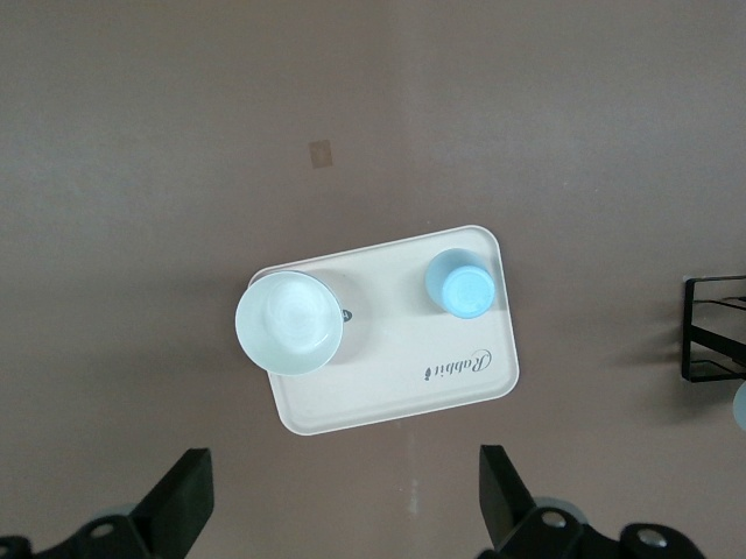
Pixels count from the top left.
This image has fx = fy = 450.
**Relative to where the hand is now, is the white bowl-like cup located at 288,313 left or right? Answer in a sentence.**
Aligning the TCP with the white bowl-like cup located at 288,313 requires a shift to the left.

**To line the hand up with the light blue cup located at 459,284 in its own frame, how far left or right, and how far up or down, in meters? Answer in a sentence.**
The in-plane displacement from the gripper axis to the light blue cup located at 459,284 amounts to 0.095 m right and 0.036 m up.

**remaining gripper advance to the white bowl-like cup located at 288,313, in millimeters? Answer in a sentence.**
In the gripper's forward direction, the gap from the tips to the white bowl-like cup located at 288,313 measures 377 mm.

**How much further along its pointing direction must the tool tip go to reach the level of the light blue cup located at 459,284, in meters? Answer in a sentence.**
Ignoring sideways offset, the light blue cup located at 459,284 is ahead of the fingertips along the gripper's axis by 0.304 m.

